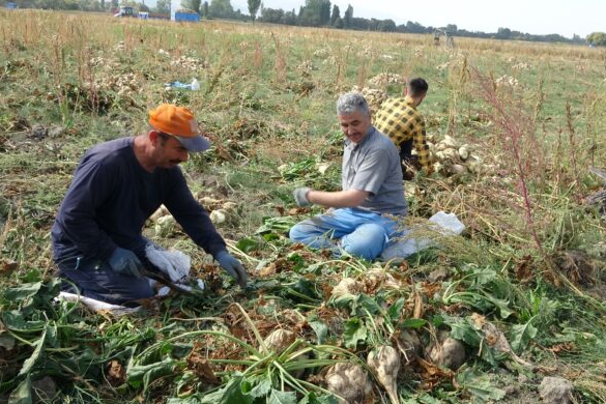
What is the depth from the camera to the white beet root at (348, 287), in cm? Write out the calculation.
Opposite edges: (331, 291), (362, 288)
Real span parallel to the image plane ≈ 16.8 cm
Span in the image = √((362 − 331)² + (291 − 288)²) = 31 px
Focal length ≈ 550 px
Distance from the camera = focal length × real span ÷ span in the image = 550 × 16.8 ÷ 31 = 298.1 cm
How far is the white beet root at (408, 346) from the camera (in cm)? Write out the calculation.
Opposite edges: (401, 330), (416, 359)
Real span parallel to the image plane ≈ 16.2 cm
Span in the image = √((416 − 401)² + (359 − 330)²) = 33 px
Distance from the camera = focal length × real span ÷ span in the image = 550 × 16.2 ÷ 33 = 270.0 cm
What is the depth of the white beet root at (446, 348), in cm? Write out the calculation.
Opposite edges: (432, 341), (462, 363)
Real span parallel to the image plane ≈ 18.7 cm
Span in the image = √((462 − 432)² + (363 − 341)²) = 37 px
Distance from the camera = focal length × real span ÷ span in the image = 550 × 18.7 ÷ 37 = 278.0 cm
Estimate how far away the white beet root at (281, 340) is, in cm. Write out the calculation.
Opposite edges: (264, 350), (291, 330)
Real span parallel to the image plane ≈ 15.3 cm
Span in the image = √((291 − 264)² + (350 − 330)²) = 34 px
Distance from the camera = focal length × real span ÷ span in the image = 550 × 15.3 ÷ 34 = 247.5 cm
